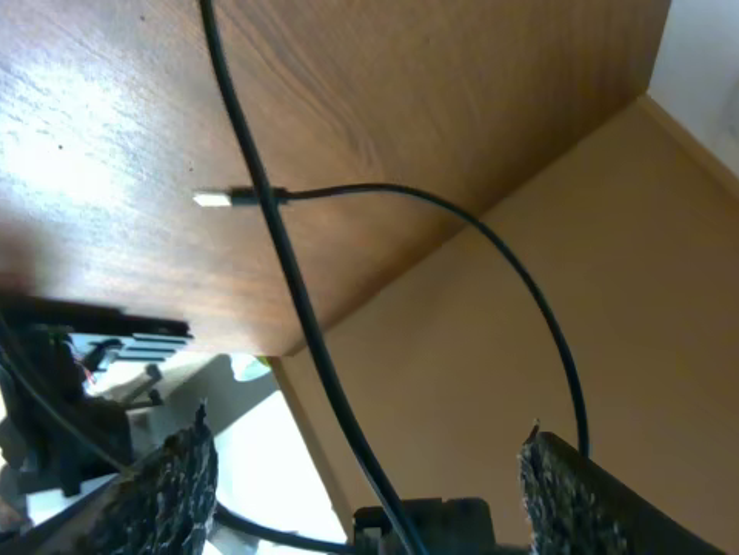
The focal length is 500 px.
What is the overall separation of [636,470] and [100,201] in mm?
775

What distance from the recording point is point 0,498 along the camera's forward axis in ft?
1.42

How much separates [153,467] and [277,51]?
0.36m

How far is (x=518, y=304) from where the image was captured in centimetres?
84.1

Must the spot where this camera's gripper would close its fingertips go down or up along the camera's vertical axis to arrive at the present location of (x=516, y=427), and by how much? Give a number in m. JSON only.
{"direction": "down", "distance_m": 0.209}

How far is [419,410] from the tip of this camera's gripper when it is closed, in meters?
0.80

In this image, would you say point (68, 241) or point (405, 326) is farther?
point (405, 326)

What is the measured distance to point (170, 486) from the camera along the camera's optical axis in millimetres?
74

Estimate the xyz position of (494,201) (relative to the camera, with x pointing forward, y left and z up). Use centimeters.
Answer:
(86.3, -21.7, 13.2)

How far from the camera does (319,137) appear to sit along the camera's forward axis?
48.7cm

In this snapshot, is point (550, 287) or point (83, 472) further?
point (550, 287)

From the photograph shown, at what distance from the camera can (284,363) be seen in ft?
3.24

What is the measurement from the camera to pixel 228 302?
66.5 centimetres

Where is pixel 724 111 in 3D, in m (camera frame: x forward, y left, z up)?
(0.667, -0.486, 0.227)

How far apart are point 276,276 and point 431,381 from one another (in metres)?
0.35

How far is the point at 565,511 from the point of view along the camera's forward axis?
8.0cm

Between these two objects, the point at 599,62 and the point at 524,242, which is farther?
the point at 524,242

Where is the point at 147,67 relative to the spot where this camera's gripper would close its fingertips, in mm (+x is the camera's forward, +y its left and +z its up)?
(240, 150, 174)

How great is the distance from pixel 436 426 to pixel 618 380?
300mm

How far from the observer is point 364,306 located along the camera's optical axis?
3.091 ft

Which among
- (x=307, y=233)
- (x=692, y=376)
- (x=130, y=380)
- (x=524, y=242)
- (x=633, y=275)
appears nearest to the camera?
(x=307, y=233)

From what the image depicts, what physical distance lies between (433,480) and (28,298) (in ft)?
2.12

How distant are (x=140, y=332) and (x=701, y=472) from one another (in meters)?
0.78

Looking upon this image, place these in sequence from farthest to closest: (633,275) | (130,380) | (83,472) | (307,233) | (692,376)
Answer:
(130,380) → (633,275) → (692,376) → (307,233) → (83,472)

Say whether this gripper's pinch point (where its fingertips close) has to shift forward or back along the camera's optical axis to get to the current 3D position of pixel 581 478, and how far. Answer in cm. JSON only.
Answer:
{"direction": "back", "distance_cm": 2.0}

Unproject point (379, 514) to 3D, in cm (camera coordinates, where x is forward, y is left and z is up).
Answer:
(24.8, -0.5, -11.8)

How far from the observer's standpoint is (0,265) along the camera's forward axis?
41.2 cm
